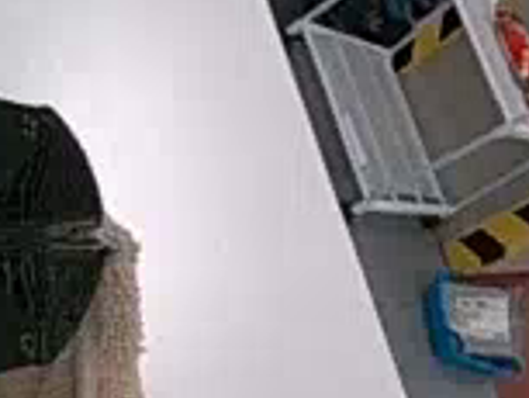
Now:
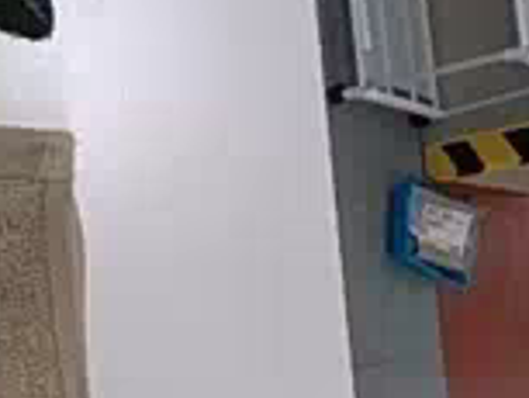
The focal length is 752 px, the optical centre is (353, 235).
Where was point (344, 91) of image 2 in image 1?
[353, 207]
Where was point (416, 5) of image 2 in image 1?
[401, 116]
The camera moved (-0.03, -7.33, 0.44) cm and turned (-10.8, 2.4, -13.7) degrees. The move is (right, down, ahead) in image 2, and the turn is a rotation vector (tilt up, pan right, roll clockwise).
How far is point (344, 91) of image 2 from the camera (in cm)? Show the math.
In image 1: (353, 207)
Lens distortion: small
Corrected for the turn = (353, 207) rotated by (10.8, -2.4, 13.7) degrees = (345, 61)
Parallax in y = 61 - 91 = -30 px
Pixels from centre = 61 - 235 = -174 px
Depth = (focal length · move down - pixels from centre · move ahead) / parallax = (752 · (-7.33) - (-174) · 0.44) / (-30) = (-5512.16 - (-76.56)) / (-30) = -5435.6 / (-30) = 181.2 cm
